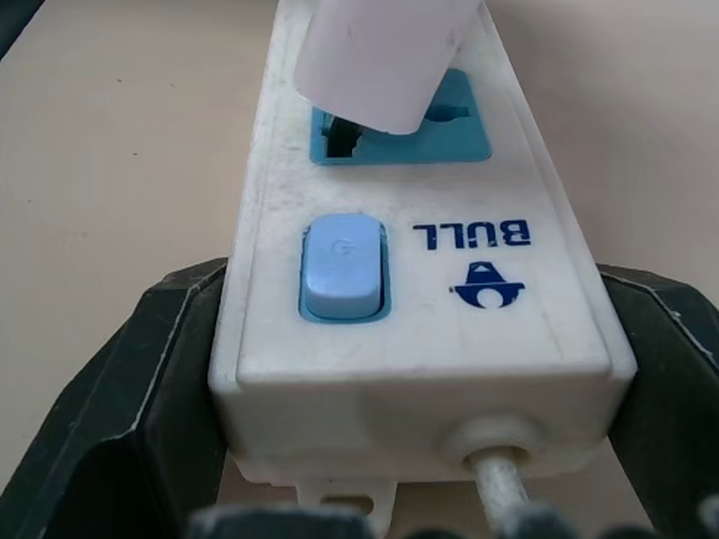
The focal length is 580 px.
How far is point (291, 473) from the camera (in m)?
0.08
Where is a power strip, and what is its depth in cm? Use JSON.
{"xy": [494, 346], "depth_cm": 7.3}
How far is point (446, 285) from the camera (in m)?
0.08
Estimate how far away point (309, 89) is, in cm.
9.3
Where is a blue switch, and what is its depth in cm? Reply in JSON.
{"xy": [342, 259], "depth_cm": 7.9}
